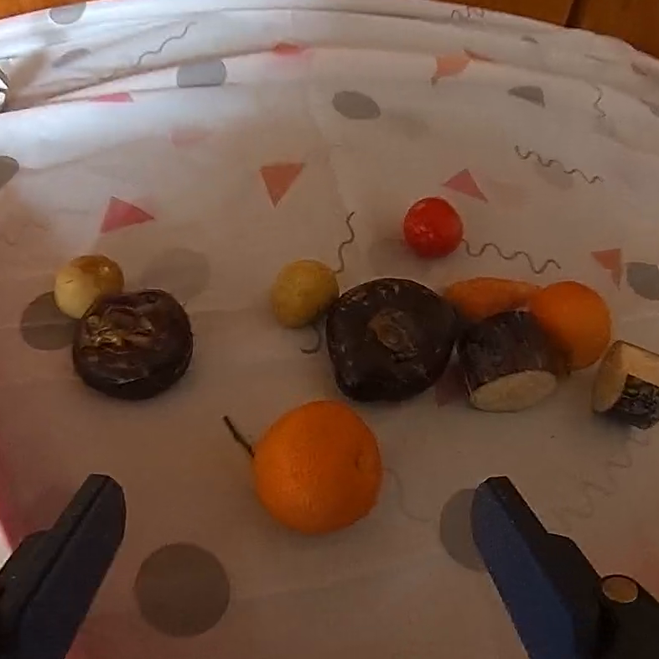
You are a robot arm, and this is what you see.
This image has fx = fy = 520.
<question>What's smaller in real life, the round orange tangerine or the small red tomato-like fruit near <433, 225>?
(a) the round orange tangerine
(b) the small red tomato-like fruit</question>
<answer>b</answer>
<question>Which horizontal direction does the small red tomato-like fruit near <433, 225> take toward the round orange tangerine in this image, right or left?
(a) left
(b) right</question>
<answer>a</answer>
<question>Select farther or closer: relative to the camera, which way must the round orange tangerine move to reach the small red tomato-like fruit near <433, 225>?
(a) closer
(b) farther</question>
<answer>b</answer>
